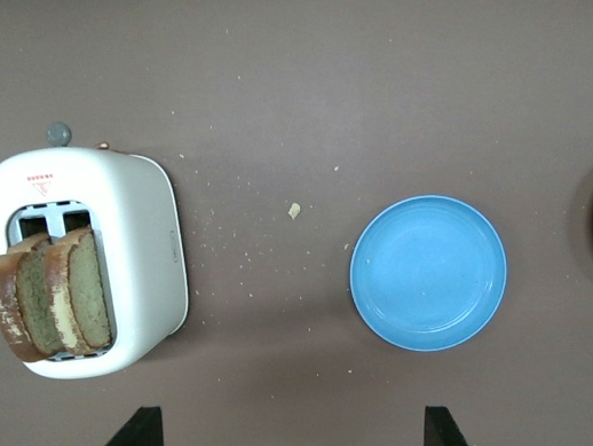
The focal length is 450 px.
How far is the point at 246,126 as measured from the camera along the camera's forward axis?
569 millimetres

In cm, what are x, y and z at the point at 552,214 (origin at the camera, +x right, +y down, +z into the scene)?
(33.3, -1.1, 55.7)

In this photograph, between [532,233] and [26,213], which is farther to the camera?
[532,233]

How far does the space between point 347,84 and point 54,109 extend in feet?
1.209

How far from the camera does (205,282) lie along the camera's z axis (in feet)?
1.912

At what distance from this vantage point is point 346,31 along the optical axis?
0.557 metres

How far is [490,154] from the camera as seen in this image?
0.557 meters

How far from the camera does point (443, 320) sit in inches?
22.23

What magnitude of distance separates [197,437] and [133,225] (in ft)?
1.083

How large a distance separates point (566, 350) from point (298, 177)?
16.81 inches

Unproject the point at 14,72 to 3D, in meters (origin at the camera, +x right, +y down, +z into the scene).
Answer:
(-0.349, -0.185, 0.579)

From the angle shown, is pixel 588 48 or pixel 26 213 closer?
pixel 26 213

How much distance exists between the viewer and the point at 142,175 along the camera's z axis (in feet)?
1.609

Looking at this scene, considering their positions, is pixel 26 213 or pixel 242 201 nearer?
pixel 26 213

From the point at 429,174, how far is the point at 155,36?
38.3 cm

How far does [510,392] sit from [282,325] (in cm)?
32.3

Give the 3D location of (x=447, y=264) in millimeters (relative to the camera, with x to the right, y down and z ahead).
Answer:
(195, 53, 561)

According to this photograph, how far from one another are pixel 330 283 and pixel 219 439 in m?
0.263

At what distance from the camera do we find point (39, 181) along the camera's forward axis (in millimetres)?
419

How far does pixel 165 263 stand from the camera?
50.8 centimetres

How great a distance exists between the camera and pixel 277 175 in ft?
1.874
